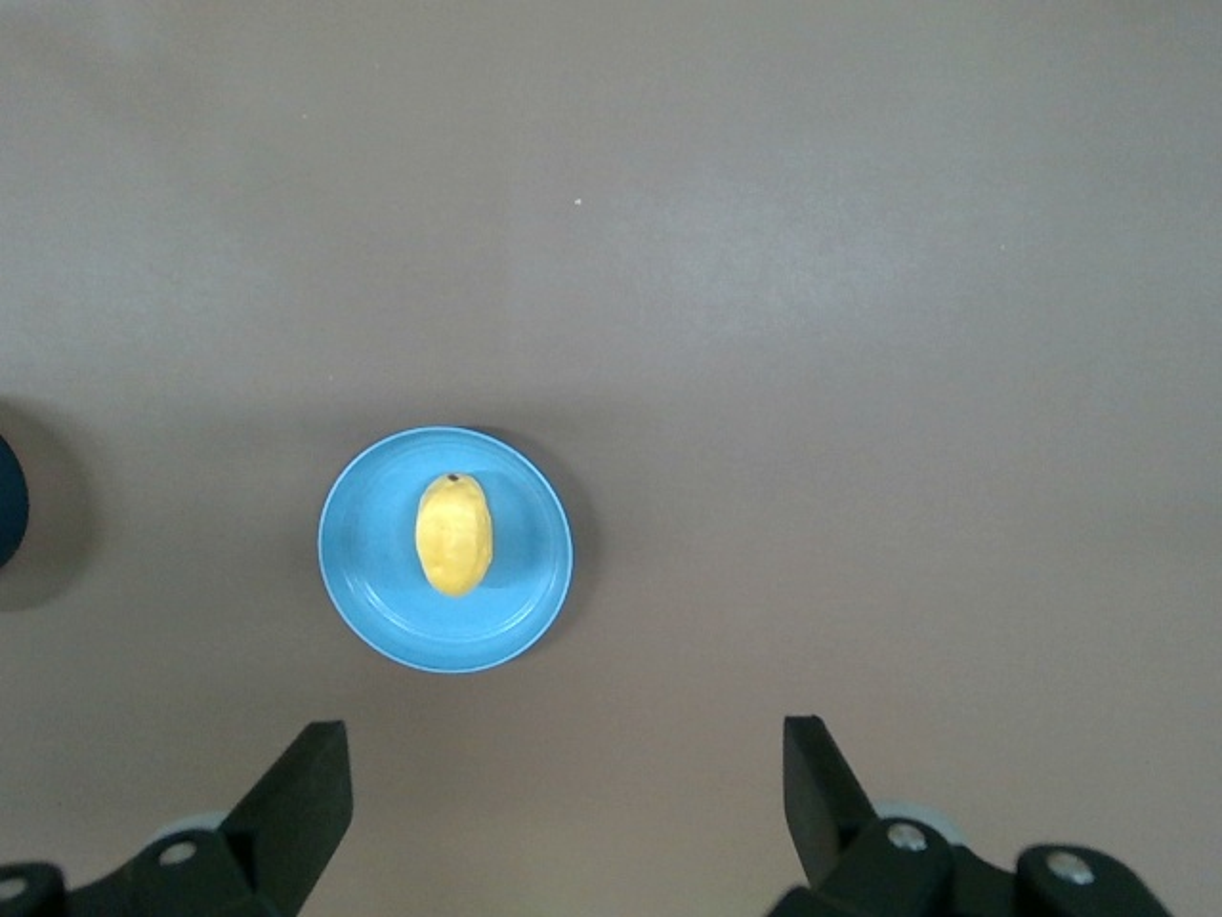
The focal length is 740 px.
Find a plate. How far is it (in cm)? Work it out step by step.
Location: (430, 631)
Edges: (319, 549), (571, 549)
Apparent size = 571 - 319 = 252 px
True size ~ 19.6 cm
Depth = focal length * true size / apparent size = 740 * 19.6 / 252 = 57.6 cm
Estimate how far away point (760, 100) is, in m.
0.528
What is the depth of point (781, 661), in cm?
59.9
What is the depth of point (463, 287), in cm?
55.6
